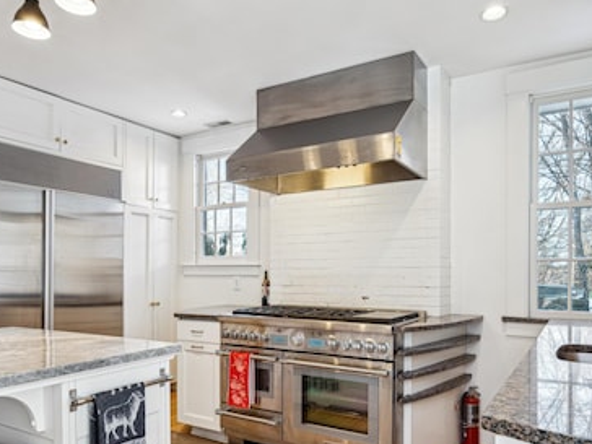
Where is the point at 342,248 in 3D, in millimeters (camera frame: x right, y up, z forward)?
(356, -214, 3672)

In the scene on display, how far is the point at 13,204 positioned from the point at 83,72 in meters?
1.10

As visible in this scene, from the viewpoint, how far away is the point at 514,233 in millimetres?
3273

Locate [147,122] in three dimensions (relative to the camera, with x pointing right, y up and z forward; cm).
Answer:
(-142, 92, 458)

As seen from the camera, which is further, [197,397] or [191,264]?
[191,264]

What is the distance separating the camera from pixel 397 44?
123 inches

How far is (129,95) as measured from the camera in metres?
3.91

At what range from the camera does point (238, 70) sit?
3.48 meters

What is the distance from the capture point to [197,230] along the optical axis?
4895 millimetres

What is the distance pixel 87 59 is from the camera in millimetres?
3290

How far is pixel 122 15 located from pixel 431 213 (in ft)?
7.49

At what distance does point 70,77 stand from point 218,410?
265 cm

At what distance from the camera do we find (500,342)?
3.23 meters

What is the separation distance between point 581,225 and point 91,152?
3.83 meters

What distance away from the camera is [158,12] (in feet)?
8.97

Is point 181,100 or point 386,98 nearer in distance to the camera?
point 386,98

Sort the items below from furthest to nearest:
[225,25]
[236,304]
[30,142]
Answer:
[236,304] → [30,142] → [225,25]

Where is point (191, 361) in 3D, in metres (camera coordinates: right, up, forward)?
(-0.78, -1.05, 3.43)

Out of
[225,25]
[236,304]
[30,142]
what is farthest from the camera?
[236,304]

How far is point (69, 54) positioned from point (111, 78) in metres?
0.41

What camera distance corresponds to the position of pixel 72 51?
3.17 m

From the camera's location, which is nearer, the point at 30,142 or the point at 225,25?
the point at 225,25

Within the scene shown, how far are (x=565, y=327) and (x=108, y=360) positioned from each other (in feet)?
7.47
